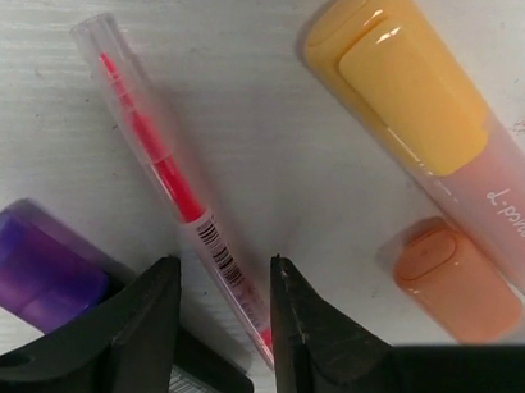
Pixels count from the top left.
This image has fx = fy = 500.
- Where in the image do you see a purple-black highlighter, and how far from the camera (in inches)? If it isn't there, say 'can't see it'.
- column 35, row 270, 5.0 inches
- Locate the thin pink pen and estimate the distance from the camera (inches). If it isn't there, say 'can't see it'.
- column 168, row 173, 5.0 inches
